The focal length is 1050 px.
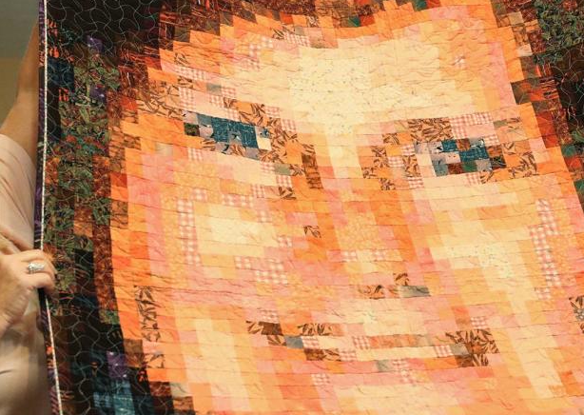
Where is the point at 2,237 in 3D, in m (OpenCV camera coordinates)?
(-0.43, 0.05, 1.61)

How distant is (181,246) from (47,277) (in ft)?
0.77

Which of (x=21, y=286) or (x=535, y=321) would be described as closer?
(x=21, y=286)

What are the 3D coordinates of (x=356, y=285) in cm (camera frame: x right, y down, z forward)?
(10, 12, 161)

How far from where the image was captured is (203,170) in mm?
1653

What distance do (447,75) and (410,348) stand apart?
58 cm

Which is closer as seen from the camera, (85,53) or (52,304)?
(52,304)

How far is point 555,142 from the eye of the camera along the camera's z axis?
5.88ft

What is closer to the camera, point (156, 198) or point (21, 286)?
point (21, 286)

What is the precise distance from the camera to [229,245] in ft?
5.19

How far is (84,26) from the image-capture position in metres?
1.69

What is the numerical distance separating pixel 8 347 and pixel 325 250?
0.49 metres

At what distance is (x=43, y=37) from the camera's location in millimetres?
1632

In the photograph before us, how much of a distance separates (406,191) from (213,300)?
419 mm

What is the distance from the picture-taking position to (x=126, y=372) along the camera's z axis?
4.43 feet

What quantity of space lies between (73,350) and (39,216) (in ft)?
0.73

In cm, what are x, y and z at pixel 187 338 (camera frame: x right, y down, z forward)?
(-14, 18, 143)

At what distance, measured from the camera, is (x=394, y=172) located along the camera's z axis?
1765 mm

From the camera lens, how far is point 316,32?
191cm

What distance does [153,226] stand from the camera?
1550 millimetres

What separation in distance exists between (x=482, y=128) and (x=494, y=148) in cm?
5
